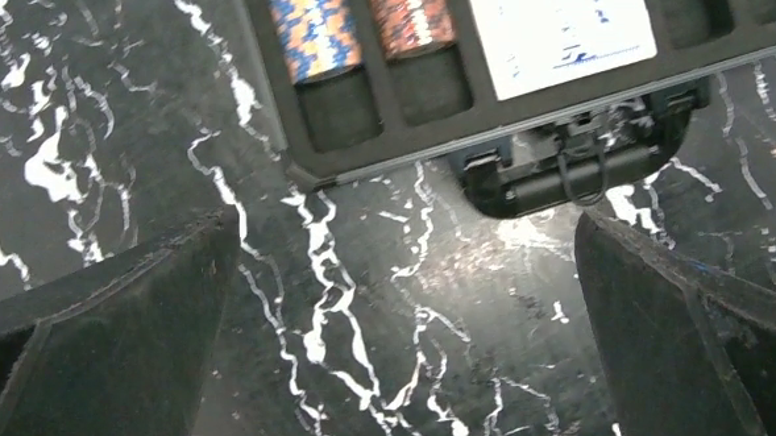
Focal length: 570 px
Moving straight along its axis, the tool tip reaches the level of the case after 14.7 cm.
